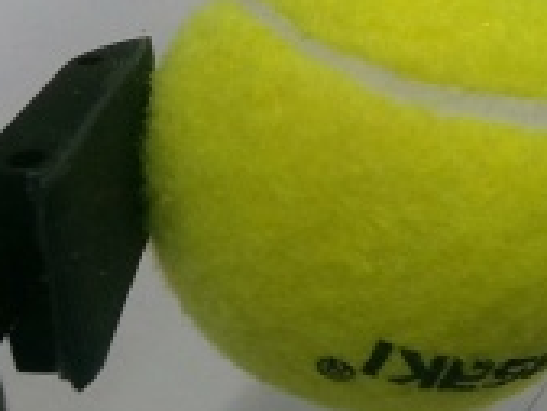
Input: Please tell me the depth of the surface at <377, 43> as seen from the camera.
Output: Looks like 79 millimeters.
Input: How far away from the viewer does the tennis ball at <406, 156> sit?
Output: Close to 76 millimeters.
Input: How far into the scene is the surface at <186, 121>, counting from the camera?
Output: 91 millimeters.
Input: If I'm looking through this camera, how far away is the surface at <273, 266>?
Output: I'd estimate 84 millimeters.
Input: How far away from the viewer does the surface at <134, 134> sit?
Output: Around 100 millimeters.
